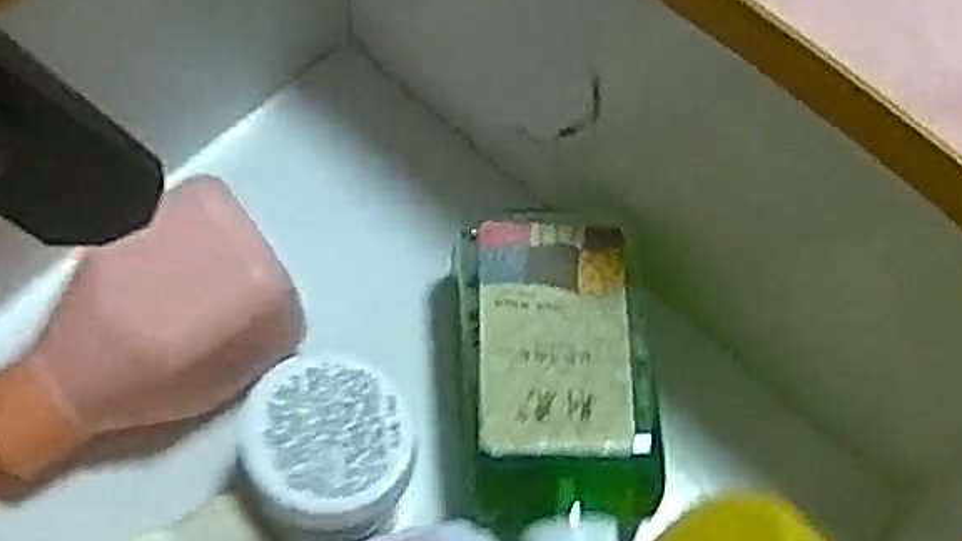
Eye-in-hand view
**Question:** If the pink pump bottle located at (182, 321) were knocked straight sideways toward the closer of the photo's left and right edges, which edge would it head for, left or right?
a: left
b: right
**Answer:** a

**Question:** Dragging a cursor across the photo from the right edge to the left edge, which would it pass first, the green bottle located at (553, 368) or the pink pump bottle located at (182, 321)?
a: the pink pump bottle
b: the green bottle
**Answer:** b

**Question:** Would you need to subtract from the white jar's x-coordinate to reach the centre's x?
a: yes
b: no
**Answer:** b

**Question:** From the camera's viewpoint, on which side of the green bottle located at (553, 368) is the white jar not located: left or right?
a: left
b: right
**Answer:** b

